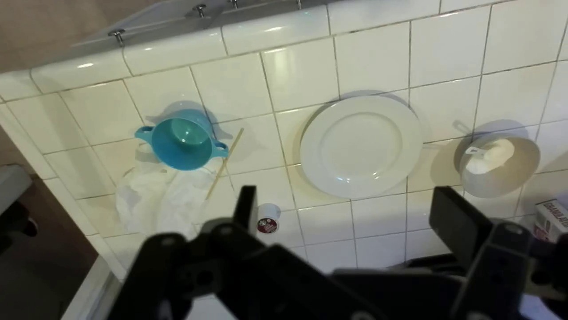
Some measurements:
[request] Grasp planning: width of the white plate located at (362, 146), in centimetres? Leave out the unit.
[reply] 21.4
[request] Along the viewing direction, how far away is the white plate located at (362, 146), in centimetres? Leave out the unit.
[reply] 58.1
[request] Estimate the distance between the camera and the thin stick located at (224, 165). [centimetres] Leave out the unit.
[reply] 61.2
